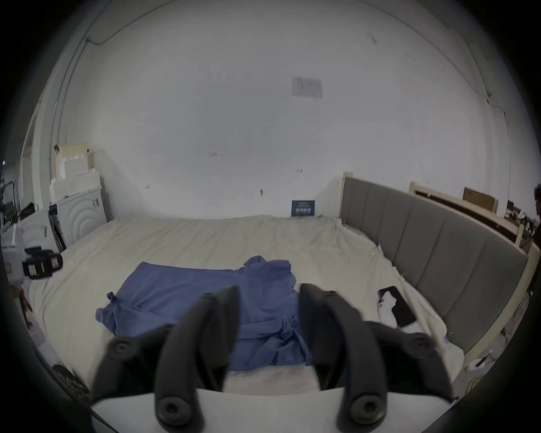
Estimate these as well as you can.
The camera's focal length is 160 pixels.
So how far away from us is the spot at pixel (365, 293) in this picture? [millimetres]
about 413 mm
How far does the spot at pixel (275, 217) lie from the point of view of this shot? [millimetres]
about 1128 mm
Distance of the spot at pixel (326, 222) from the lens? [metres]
about 0.989 m
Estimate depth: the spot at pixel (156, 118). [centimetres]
about 90.1 cm
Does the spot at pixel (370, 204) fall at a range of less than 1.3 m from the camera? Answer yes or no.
yes
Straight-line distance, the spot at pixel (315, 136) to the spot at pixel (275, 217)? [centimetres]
about 64.8 cm
